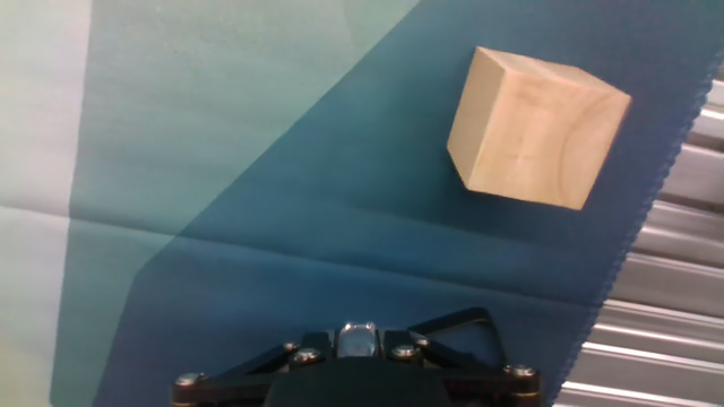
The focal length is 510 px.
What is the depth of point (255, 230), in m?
0.321
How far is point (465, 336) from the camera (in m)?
0.356
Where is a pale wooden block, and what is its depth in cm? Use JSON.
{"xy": [535, 128], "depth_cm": 23.4}
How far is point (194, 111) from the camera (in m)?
0.287
